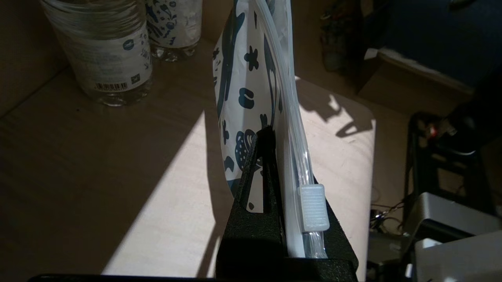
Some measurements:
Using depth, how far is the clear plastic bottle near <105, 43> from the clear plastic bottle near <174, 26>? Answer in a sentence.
From the clear plastic bottle near <105, 43> to the clear plastic bottle near <174, 26> it is 8.9 centimetres.

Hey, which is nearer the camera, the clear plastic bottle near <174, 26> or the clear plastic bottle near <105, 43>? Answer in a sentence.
In this photo, of the clear plastic bottle near <174, 26> and the clear plastic bottle near <105, 43>, the one closer to the camera is the clear plastic bottle near <105, 43>.

